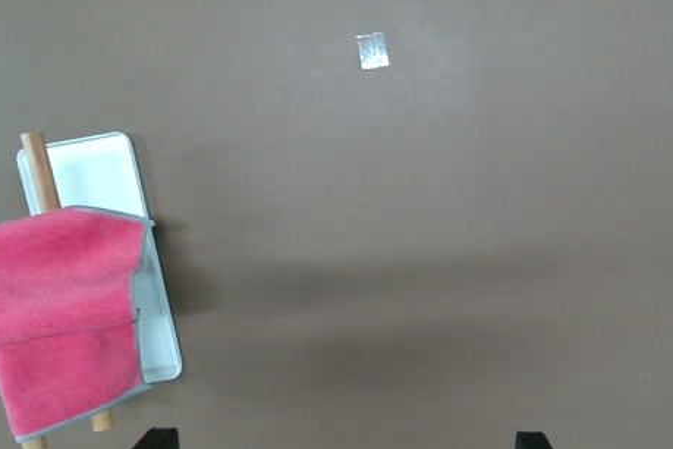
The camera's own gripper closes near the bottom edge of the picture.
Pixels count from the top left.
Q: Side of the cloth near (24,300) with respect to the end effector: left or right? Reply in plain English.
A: Confirmed: left.
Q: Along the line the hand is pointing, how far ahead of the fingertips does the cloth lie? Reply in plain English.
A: Still 240 mm.
